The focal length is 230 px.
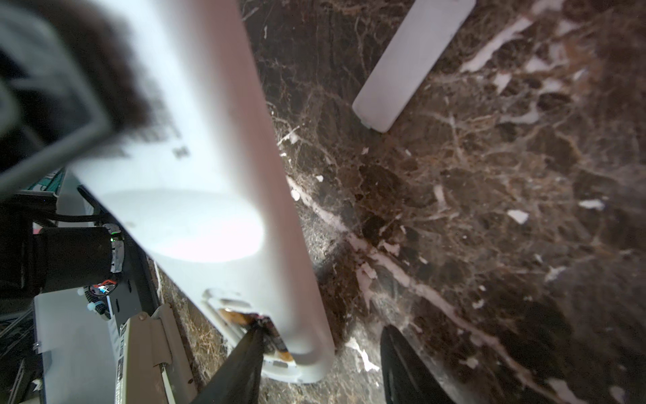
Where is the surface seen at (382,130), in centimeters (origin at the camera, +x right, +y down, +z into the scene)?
(3.2, -3.8, 11.6)

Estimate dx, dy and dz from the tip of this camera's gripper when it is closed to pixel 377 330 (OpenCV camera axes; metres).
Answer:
(0.030, 0.008, 0.022)

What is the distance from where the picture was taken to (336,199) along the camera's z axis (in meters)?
0.132

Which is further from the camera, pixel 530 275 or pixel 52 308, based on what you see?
pixel 52 308

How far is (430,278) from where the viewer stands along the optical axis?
104mm

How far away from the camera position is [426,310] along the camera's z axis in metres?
0.105

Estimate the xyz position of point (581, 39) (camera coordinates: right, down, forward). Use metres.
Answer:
(0.095, -0.058, 0.082)

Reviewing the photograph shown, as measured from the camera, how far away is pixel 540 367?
8.4cm

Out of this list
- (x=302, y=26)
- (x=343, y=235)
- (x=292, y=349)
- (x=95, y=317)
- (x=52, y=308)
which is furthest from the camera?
(x=52, y=308)

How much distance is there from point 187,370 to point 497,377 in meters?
0.229

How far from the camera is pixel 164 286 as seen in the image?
23.1 centimetres

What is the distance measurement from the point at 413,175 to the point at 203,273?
97 mm

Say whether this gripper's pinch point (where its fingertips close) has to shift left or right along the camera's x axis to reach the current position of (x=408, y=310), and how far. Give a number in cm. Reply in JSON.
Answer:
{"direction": "right", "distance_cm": 4.4}

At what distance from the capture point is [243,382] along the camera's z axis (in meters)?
0.069

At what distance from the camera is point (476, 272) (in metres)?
0.095

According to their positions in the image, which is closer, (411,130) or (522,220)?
(522,220)

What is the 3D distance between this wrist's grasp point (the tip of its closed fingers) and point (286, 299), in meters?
0.032

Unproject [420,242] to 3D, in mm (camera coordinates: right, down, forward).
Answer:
(47, 15, 107)

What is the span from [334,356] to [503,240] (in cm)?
10.0

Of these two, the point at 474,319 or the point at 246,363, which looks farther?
the point at 474,319

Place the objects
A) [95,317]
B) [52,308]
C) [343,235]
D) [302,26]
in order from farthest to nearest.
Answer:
1. [52,308]
2. [95,317]
3. [302,26]
4. [343,235]

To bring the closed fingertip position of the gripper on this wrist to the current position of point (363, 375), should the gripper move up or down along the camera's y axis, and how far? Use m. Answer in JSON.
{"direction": "down", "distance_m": 0.031}

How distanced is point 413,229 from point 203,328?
189 mm

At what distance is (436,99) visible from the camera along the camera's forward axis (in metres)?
0.106

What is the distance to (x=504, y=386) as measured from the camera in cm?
8.9
